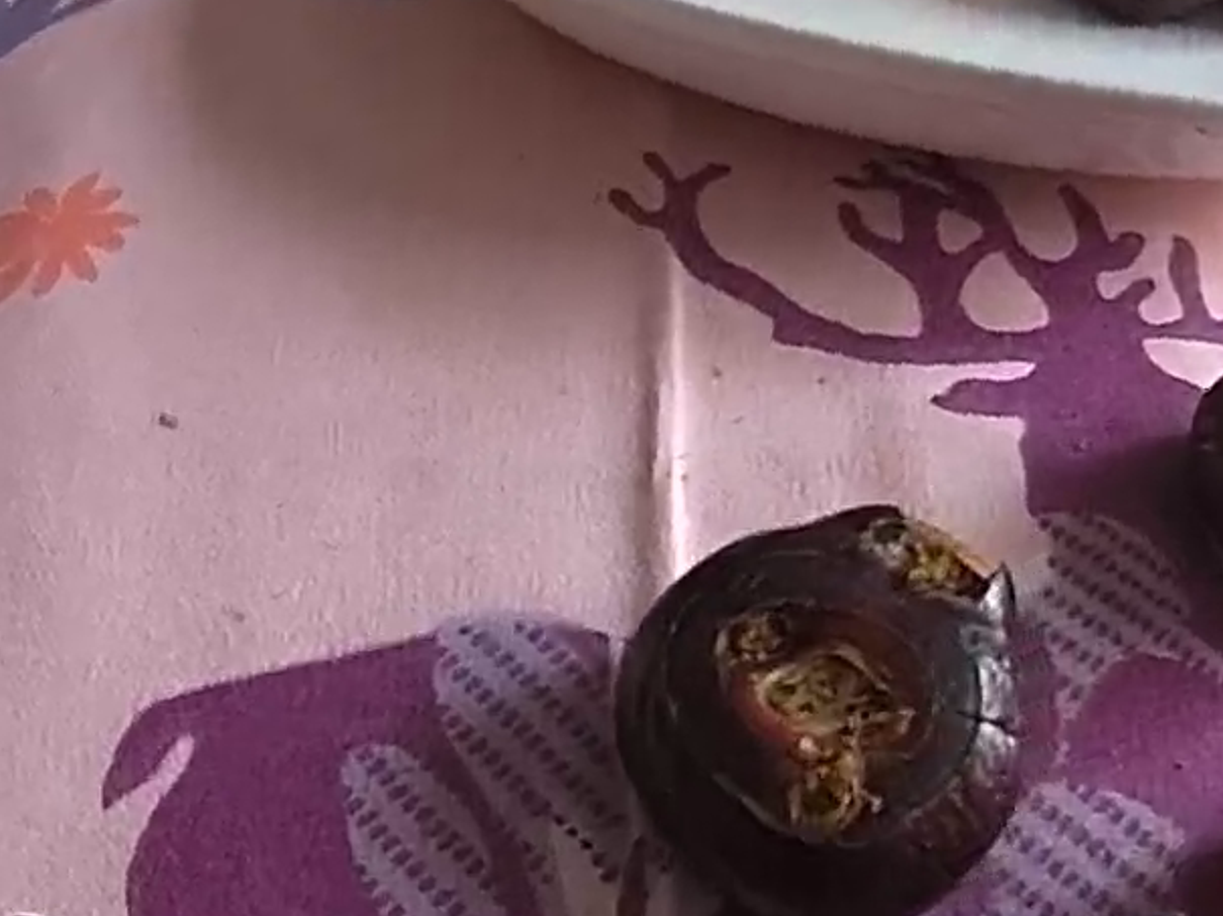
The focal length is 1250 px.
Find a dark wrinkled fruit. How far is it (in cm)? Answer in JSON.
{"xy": [817, 686], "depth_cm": 11.9}
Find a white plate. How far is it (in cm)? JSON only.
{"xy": [930, 65], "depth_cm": 15.9}
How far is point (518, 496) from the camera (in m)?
0.159
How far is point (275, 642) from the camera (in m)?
0.147
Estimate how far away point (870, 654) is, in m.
0.119
